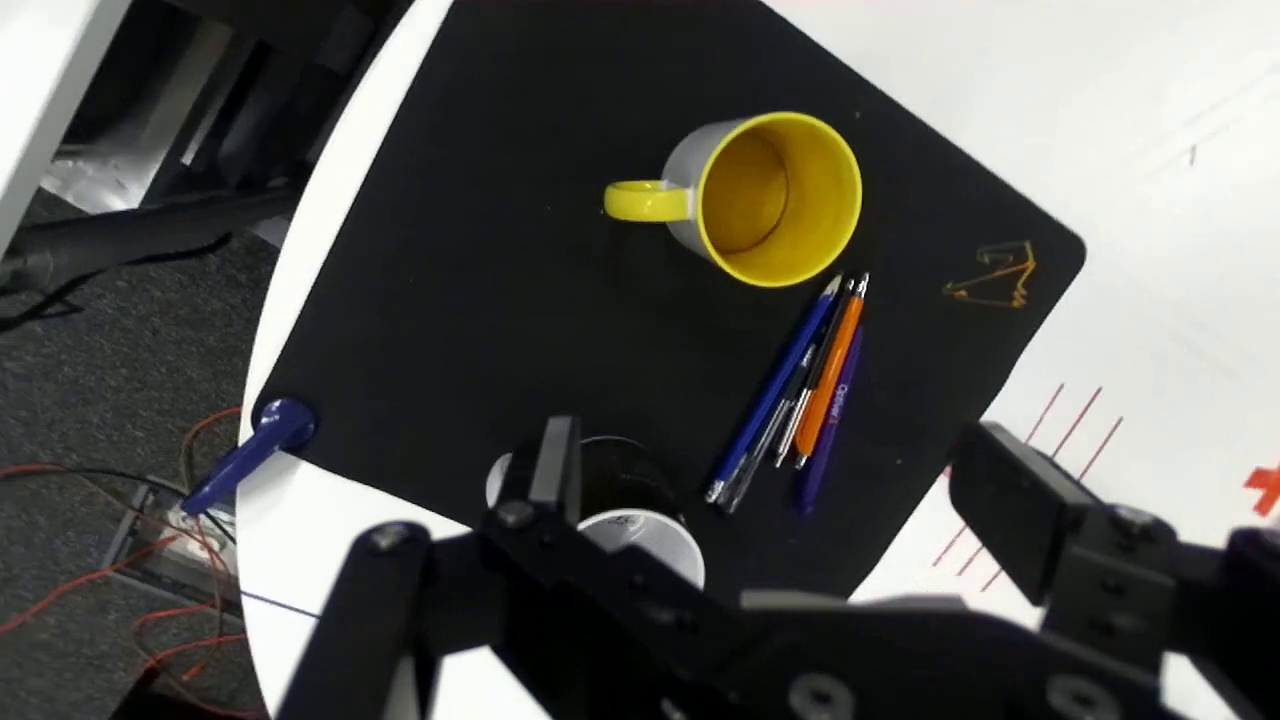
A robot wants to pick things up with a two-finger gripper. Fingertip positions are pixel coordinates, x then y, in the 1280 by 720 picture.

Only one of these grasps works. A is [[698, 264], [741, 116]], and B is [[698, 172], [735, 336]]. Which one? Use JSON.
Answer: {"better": "A", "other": "finger_hits_object"}

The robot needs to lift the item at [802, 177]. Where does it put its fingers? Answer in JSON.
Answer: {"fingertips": [[680, 128], [738, 264]]}

